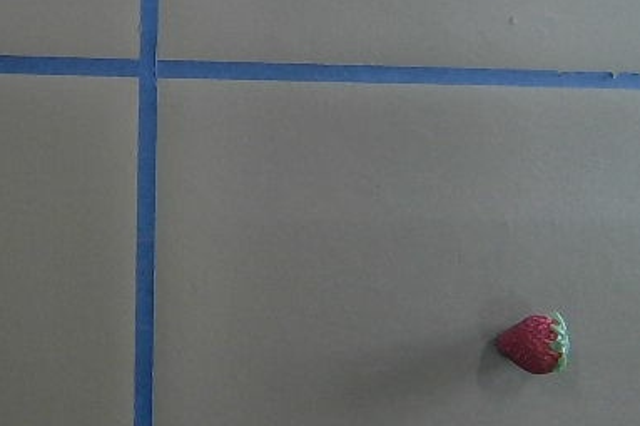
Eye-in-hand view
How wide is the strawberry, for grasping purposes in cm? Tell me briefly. Close to 3.5 centimetres.
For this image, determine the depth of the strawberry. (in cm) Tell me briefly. Looks like 41.0 centimetres.
